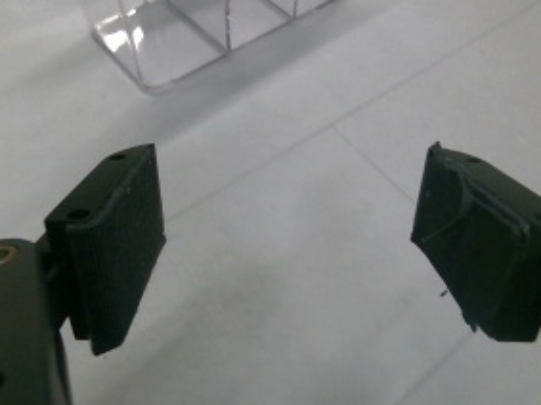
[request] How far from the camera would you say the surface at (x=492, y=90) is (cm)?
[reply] 19
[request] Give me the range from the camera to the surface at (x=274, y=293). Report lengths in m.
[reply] 0.14
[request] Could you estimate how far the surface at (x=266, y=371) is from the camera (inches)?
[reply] 5
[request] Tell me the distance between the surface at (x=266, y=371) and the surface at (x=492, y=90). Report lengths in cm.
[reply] 16
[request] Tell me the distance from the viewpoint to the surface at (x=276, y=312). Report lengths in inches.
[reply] 5
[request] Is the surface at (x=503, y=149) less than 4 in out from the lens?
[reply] no
